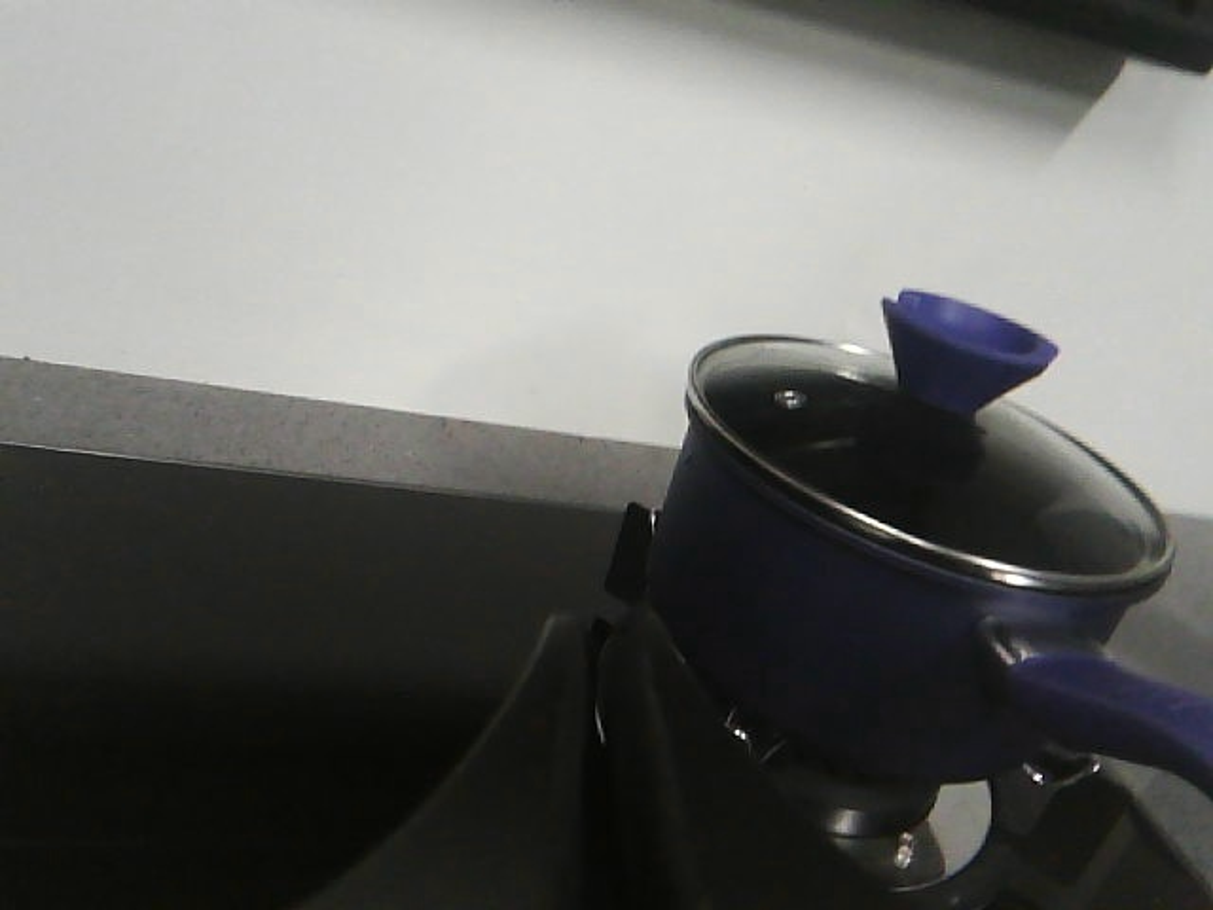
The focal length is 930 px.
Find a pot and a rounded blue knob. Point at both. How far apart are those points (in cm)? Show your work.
Pot: pixel (895, 564), depth ~ 26.4 cm
Rounded blue knob: pixel (961, 355), depth ~ 28.9 cm
Difference in the image plane ~ 6.6 cm
Depth difference = 28.9 - 26.4 = 2.5 cm
Total distance = sqrt(difference in the image plane**2 + depth difference**2) = sqrt(6.6**2 + 2.5**2) = 7.1 cm
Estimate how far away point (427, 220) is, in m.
0.530
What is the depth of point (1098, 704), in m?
0.228
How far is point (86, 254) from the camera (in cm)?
50.8
